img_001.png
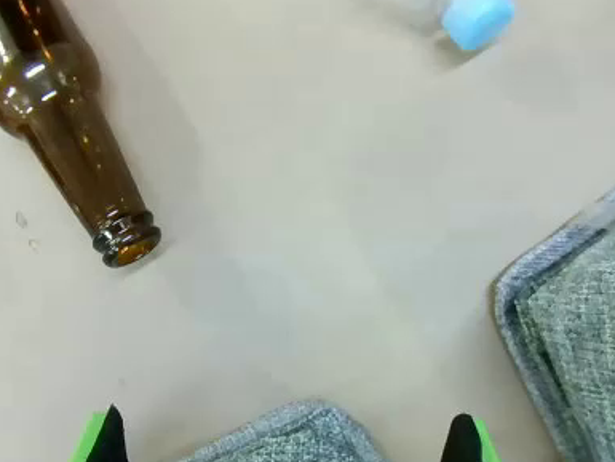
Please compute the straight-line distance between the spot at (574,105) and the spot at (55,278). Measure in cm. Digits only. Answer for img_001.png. 25
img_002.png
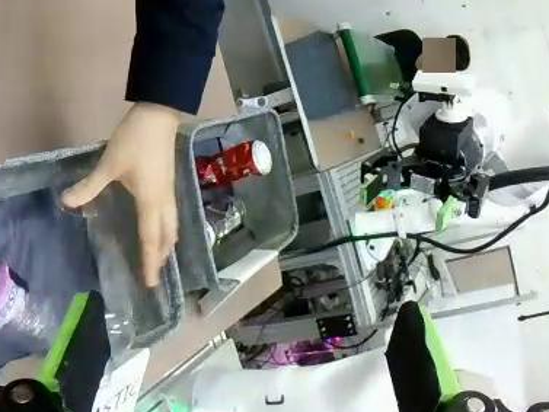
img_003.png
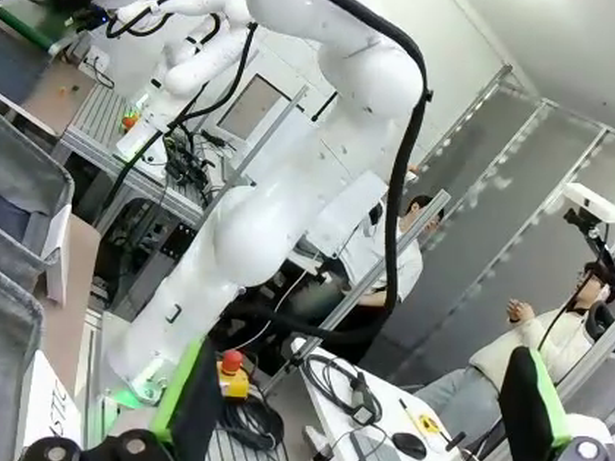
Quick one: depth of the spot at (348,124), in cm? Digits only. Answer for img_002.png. 211
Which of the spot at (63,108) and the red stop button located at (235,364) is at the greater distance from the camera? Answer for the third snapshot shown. spot at (63,108)
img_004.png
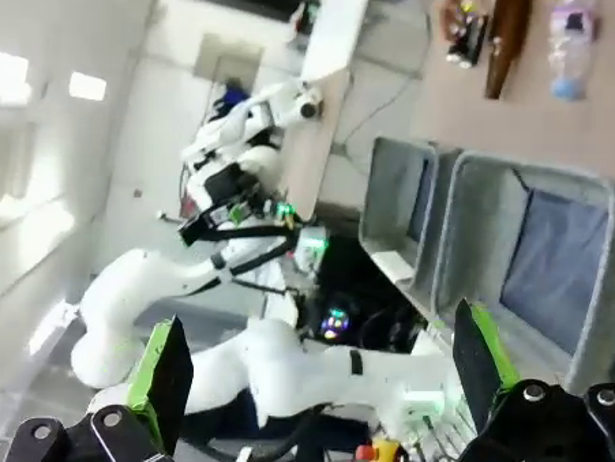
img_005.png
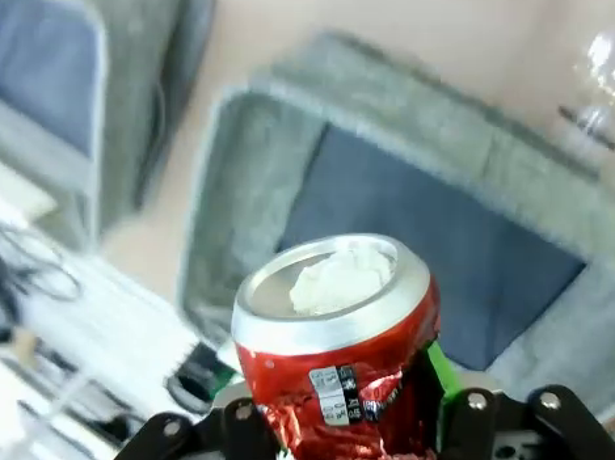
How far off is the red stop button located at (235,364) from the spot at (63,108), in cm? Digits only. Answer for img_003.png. 125
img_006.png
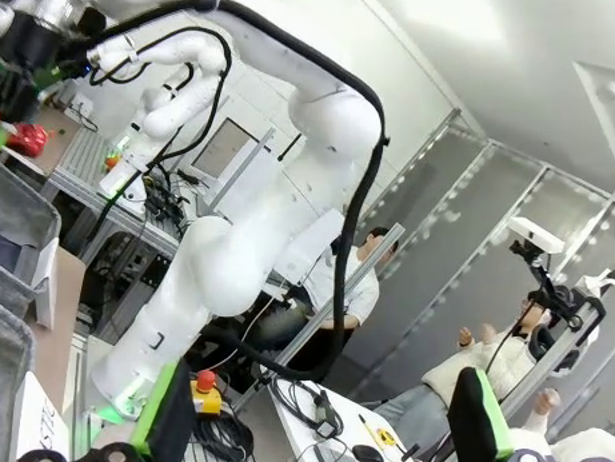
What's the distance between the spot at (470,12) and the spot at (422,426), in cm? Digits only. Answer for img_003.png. 289
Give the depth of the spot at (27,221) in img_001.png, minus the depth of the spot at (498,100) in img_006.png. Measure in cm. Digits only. -288
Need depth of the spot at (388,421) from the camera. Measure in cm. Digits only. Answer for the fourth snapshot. 97
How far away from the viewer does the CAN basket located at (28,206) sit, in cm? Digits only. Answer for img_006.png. 79
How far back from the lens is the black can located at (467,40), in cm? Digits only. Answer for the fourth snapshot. 81
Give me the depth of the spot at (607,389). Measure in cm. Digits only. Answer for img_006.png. 180
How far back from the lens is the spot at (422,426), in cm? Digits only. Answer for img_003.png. 130
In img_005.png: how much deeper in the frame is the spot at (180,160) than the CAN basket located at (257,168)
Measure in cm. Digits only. 6
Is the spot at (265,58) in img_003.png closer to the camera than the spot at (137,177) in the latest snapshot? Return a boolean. False
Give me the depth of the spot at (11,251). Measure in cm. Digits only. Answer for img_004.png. 316
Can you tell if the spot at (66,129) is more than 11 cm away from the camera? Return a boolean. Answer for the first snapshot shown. True
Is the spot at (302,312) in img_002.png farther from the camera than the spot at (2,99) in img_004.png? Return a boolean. False
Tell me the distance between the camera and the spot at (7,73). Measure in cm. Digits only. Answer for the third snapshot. 150
